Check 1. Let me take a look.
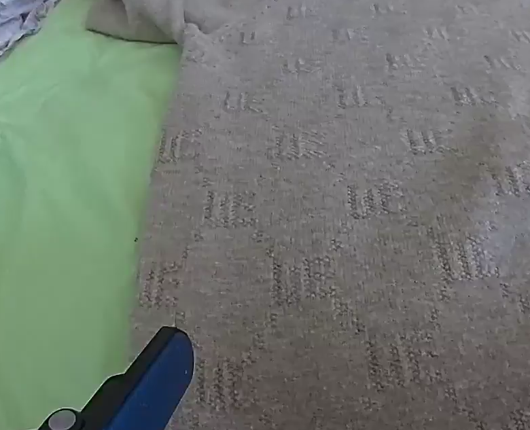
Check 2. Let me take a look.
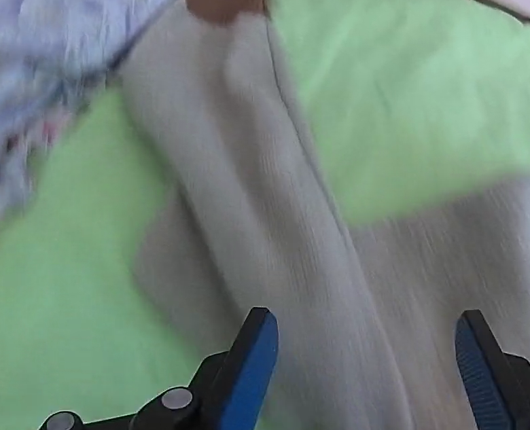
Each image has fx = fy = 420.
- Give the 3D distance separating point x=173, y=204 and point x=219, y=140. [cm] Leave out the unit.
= 4.7
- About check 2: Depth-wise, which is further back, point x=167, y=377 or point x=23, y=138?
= point x=23, y=138
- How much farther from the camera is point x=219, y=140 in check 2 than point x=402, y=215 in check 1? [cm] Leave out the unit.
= 4.4
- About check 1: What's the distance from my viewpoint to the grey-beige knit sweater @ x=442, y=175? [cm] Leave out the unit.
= 18.7
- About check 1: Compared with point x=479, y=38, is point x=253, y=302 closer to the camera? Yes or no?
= Yes.
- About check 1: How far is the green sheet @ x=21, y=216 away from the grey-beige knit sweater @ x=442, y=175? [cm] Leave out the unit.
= 24.7
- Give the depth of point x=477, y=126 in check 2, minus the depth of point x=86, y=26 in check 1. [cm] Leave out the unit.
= -12.1
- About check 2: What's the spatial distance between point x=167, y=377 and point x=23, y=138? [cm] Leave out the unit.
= 16.9
